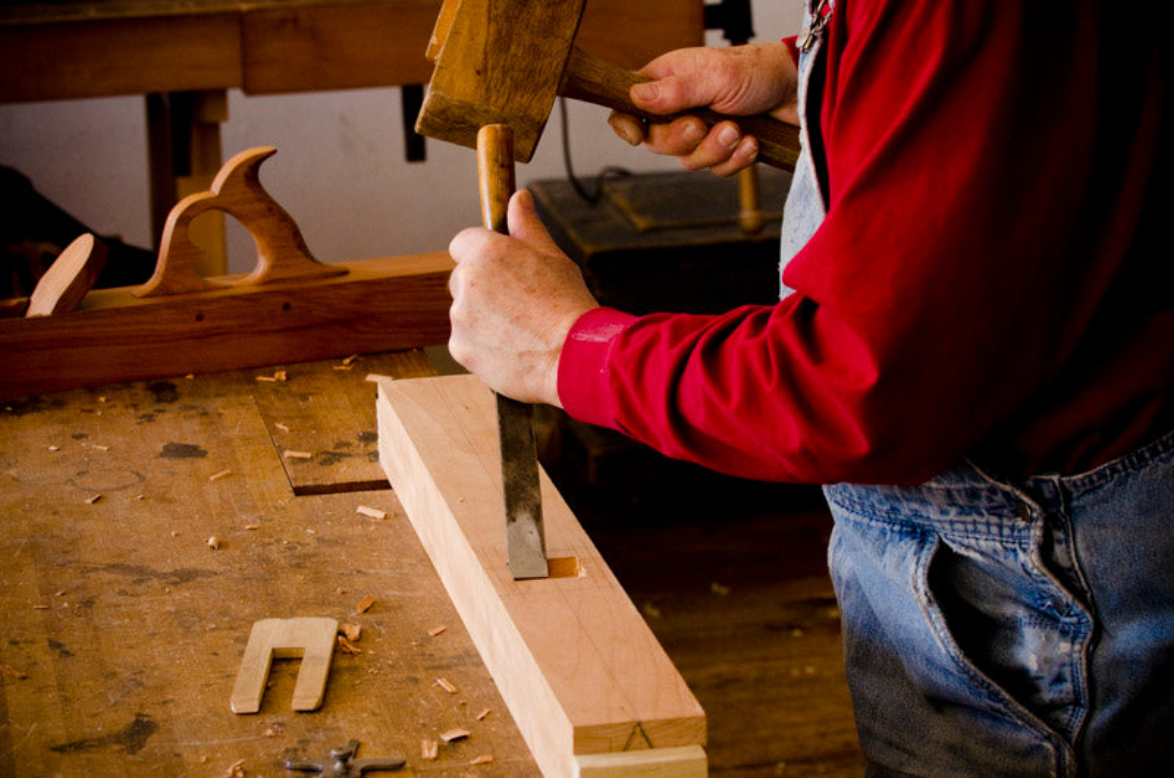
> Is the wooden plank seen at (x=529, y=623) small enough across to fit a 0.64 ft opening?
yes
